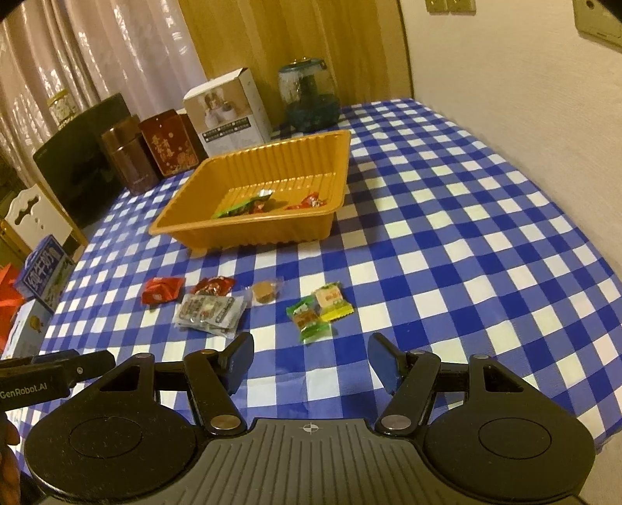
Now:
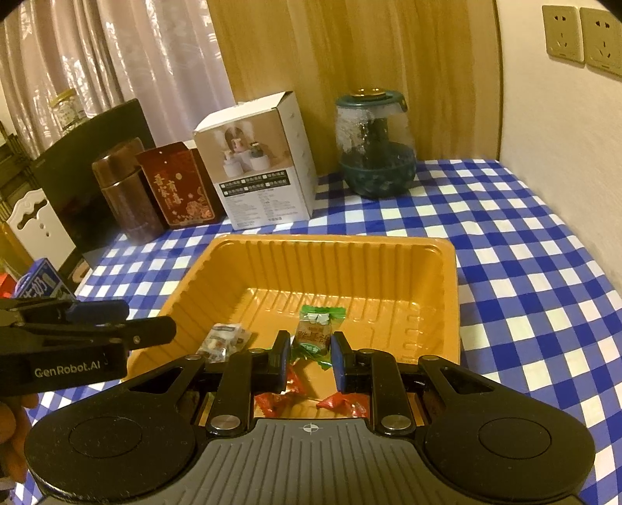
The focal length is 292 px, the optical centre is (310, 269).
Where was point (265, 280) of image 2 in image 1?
[239, 180]
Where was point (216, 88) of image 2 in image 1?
[182, 79]
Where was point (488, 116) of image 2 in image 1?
[398, 67]
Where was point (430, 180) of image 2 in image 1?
[353, 116]
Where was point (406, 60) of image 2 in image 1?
[327, 36]
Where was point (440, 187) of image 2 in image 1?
[361, 120]
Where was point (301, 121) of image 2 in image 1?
[256, 87]
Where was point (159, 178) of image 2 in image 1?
[156, 139]
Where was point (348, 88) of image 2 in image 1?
[287, 61]
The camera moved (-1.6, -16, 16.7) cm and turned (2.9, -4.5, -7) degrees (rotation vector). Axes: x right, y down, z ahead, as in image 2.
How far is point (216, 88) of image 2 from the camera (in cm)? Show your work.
Match in image 1: (182, 79)
Lens distortion: too large to triangulate
Depth by eye ≈ 115.9 cm
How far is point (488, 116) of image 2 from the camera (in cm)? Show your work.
Match in image 1: (398, 67)
Lens distortion: too large to triangulate
Depth by eye ≈ 44.1 cm
